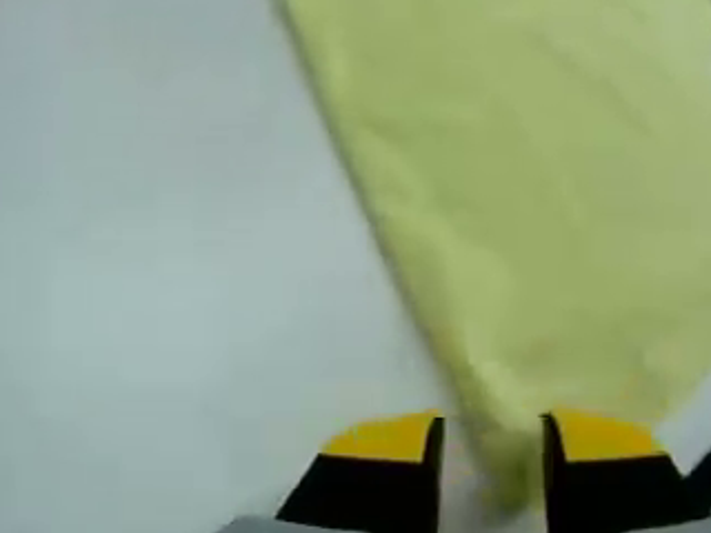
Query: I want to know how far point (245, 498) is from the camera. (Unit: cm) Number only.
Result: 12.1
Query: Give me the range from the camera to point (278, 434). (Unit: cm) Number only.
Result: 12.8
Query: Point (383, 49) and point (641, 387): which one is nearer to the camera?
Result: point (641, 387)
